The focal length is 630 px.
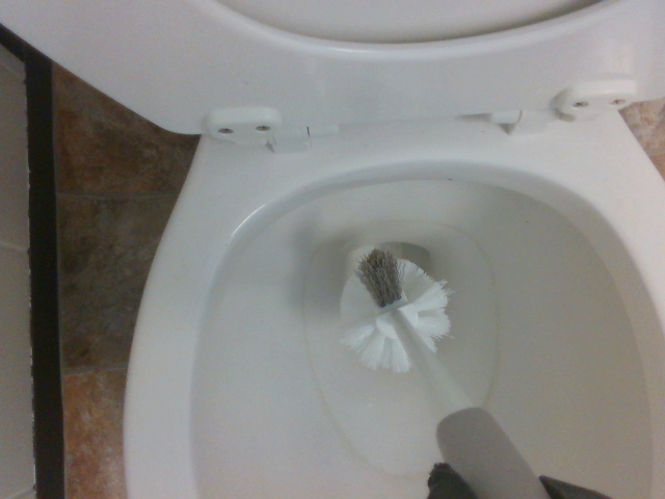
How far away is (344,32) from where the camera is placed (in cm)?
27.6

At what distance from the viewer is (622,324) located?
391 mm

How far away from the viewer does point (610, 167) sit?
1.227ft

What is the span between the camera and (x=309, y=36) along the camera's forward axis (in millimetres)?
275

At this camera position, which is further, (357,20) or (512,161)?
(512,161)

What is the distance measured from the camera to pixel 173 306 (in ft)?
1.173

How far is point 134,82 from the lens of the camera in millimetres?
286

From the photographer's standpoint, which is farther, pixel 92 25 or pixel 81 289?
pixel 81 289

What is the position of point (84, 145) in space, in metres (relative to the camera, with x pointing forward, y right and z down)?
(0.754, -0.297, -0.117)

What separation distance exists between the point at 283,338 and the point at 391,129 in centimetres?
19.8

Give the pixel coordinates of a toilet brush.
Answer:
[484,446]

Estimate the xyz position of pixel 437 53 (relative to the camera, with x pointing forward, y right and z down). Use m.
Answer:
(0.286, 0.047, -0.086)

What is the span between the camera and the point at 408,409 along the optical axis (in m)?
0.535

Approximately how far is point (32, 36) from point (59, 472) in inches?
23.20

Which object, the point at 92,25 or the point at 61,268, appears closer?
the point at 92,25

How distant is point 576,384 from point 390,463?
0.533 ft

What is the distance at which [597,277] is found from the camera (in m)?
0.403

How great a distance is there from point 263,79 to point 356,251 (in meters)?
0.305
